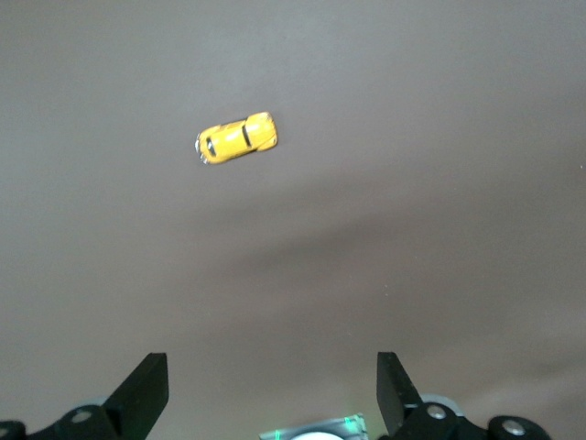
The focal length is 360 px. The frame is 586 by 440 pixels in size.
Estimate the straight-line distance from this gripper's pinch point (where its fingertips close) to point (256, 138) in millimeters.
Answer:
363

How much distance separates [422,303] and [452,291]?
0.171 ft

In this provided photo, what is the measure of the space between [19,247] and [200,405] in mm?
390

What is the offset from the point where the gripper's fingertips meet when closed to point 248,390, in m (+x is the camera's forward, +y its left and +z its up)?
(0.455, 0.072, -0.228)

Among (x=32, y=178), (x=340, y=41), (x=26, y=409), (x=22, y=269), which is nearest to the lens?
(x=340, y=41)

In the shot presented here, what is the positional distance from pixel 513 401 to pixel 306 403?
1.242 ft

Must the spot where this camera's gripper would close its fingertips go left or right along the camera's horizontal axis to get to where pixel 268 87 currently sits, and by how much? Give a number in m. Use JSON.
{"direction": "left", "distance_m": 0.026}

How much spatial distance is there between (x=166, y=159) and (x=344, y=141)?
25.4 cm

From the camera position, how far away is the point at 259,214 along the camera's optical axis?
0.528m

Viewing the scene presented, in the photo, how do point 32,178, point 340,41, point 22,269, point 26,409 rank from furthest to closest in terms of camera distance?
point 26,409
point 22,269
point 32,178
point 340,41

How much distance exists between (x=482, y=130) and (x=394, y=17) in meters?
0.198

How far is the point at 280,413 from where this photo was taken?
63.6 centimetres

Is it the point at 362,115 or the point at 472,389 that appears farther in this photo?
the point at 472,389

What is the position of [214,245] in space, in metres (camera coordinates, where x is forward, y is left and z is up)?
(0.540, 0.123, -0.032)

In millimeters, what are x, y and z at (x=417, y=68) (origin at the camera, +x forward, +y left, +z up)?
(475, -163, 210)

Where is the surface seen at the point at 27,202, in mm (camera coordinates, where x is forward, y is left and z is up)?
(511, 391, 32)

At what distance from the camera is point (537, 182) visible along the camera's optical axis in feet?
1.728

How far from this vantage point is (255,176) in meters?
0.512

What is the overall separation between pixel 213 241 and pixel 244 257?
5.3cm

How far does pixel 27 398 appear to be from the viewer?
60.9 cm

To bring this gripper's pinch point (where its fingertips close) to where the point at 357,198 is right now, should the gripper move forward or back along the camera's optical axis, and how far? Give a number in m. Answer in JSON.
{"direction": "forward", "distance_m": 0.361}

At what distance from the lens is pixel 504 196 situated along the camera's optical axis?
0.531 m

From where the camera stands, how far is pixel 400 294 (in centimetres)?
57.3

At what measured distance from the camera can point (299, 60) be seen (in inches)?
18.46

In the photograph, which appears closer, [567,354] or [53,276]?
[53,276]

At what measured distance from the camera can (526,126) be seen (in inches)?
19.78
